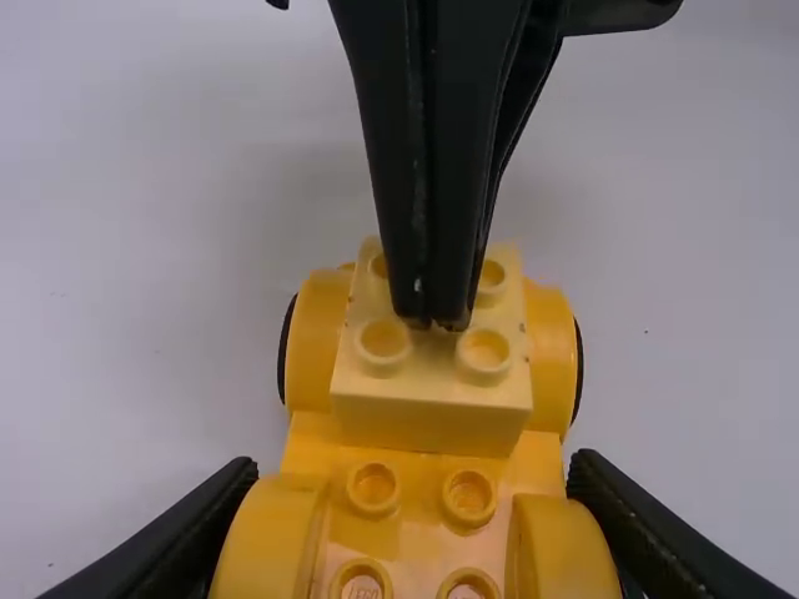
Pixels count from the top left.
Input: The pale yellow block at [431, 397] is the target. How far do I shift sideways and vertically to align?
Output: 0.3cm to the right, 2.7cm up
Input: what depth is the pale yellow block at [431, 397] at
Output: ~7.5cm
